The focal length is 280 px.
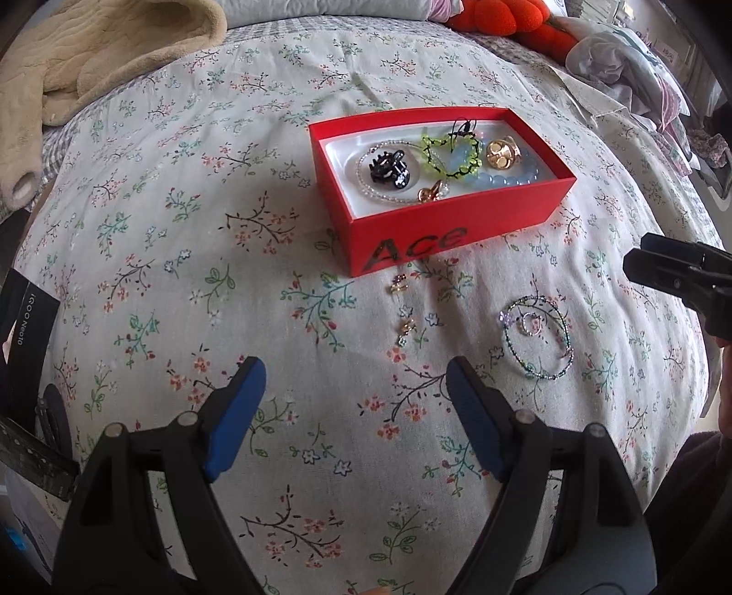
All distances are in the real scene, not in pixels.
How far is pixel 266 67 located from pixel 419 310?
1.316ft

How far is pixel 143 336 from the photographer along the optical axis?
0.149m

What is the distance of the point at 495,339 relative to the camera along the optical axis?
156mm

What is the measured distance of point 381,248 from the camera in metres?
0.157

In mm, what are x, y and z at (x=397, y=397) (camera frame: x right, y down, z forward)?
(24, 60, 146)

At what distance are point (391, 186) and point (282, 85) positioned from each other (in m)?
0.289

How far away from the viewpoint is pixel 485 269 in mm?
176

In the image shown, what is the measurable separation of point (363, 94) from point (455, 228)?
23.2cm

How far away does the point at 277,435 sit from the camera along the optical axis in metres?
0.134

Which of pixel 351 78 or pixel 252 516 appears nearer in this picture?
pixel 252 516

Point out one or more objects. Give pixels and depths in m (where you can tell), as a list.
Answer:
- gold ornament (501,153): 0.167 m
- red box (451,238): 0.172 m
- green bracelet (451,153)
- black box (23,315)
- black clip (389,166): 0.159 m

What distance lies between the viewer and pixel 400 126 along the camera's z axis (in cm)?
18.2

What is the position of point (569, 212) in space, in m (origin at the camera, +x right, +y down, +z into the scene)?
(0.206, -0.072, 0.204)

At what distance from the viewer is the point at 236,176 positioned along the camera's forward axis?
0.686 feet

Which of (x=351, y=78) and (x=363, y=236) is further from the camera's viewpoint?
(x=351, y=78)

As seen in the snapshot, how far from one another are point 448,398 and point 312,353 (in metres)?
0.084

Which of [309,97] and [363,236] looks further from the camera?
[309,97]

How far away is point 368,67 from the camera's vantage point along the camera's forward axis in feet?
1.062
